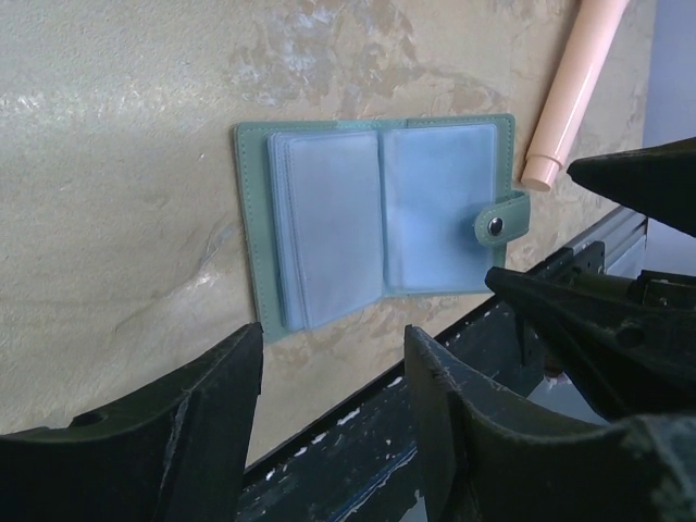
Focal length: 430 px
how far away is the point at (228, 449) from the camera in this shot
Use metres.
roughly 0.105 metres
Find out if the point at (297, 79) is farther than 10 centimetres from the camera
yes
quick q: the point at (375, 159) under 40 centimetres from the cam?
yes
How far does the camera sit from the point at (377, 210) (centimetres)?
roughly 22.8 centimetres
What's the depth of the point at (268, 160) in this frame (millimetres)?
roughly 188 millimetres
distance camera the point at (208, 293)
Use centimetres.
roughly 18.7 centimetres
